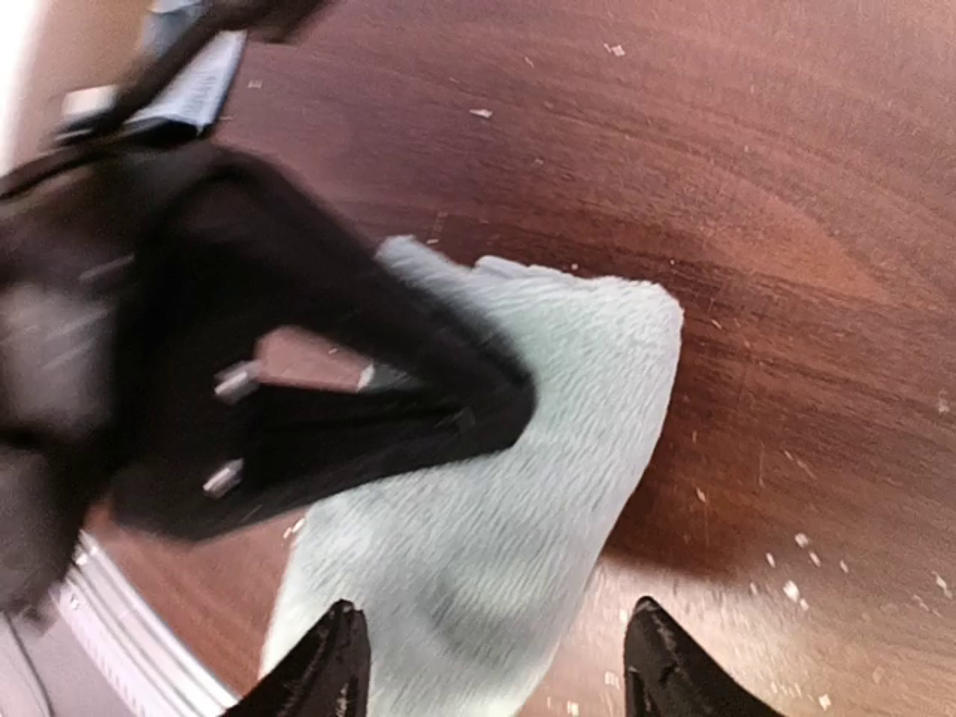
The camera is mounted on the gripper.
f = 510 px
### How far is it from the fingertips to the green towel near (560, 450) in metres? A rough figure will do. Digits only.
0.04

